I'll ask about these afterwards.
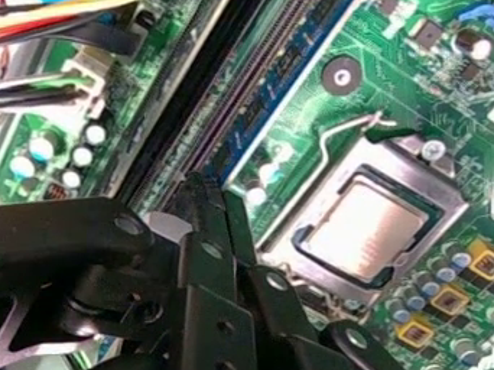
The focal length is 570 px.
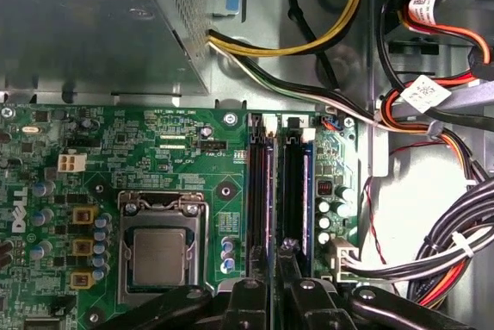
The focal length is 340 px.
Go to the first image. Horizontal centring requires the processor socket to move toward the left.
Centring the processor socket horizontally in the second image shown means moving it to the right.
